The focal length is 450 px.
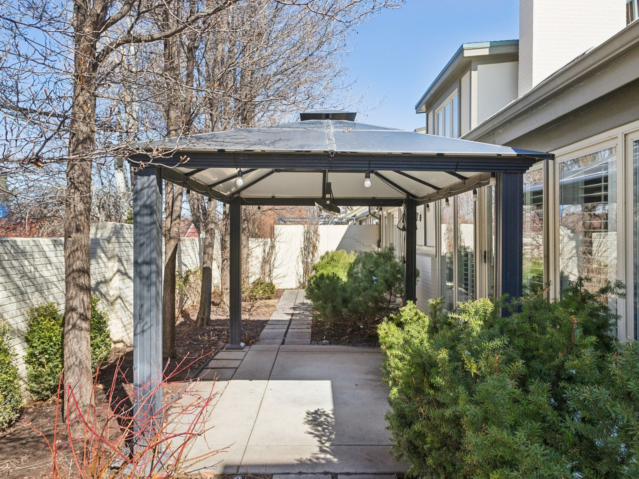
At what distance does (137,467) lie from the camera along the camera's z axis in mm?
3502

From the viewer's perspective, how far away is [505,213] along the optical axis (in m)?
3.67

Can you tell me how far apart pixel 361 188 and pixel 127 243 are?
12.8ft

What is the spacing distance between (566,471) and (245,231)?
11.6 metres

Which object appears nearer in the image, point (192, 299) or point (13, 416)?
point (13, 416)

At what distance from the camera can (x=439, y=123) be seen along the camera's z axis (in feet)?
35.1

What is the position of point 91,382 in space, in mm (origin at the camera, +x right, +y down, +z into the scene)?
(-2077, 1303, 4209)

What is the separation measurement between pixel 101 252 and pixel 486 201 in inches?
222

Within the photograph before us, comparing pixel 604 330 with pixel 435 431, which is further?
pixel 604 330

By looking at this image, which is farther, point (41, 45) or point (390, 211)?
point (390, 211)

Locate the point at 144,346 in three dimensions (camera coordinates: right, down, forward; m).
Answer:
(-1.33, 0.82, 3.51)

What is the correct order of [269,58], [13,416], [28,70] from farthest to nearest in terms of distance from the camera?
[269,58], [13,416], [28,70]

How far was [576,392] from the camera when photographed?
1610 millimetres

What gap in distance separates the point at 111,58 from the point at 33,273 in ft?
10.9

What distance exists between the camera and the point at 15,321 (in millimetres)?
4625

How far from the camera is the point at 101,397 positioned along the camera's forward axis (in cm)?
491

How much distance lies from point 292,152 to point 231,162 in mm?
503

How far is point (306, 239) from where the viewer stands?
50.6 ft

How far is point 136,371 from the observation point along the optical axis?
11.6ft

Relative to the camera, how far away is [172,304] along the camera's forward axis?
6.26 metres

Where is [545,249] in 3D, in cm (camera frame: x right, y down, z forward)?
(236, 10, 465)

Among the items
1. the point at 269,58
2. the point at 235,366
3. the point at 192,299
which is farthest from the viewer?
the point at 192,299

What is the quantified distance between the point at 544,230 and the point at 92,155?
425 centimetres
